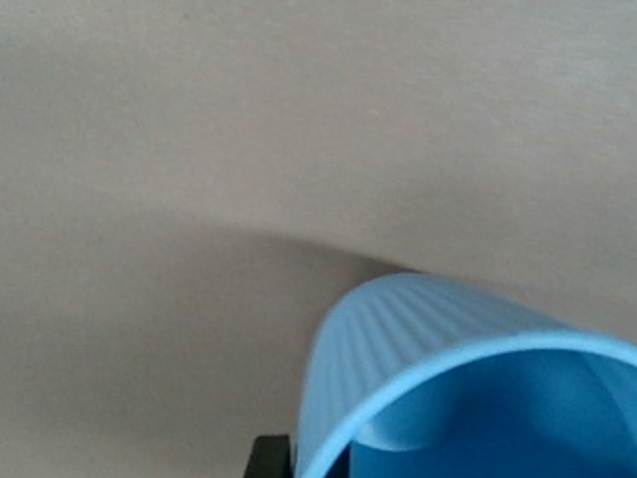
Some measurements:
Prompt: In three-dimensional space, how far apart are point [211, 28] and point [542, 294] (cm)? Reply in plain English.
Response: Close to 11.8 cm.

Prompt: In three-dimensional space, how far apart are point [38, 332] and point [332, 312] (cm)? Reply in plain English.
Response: Close to 8.0 cm.

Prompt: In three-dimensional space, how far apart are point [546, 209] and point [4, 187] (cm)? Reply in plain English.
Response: Close to 14.6 cm.

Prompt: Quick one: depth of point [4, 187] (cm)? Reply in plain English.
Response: Depth: 20.4 cm.

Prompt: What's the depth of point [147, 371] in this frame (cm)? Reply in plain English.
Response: It's 21.7 cm away.

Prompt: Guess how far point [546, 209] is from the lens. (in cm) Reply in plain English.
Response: Close to 21.3 cm.

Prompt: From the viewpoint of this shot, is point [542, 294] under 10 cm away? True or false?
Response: False

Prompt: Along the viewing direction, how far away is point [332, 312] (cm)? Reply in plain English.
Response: Around 21.3 cm.

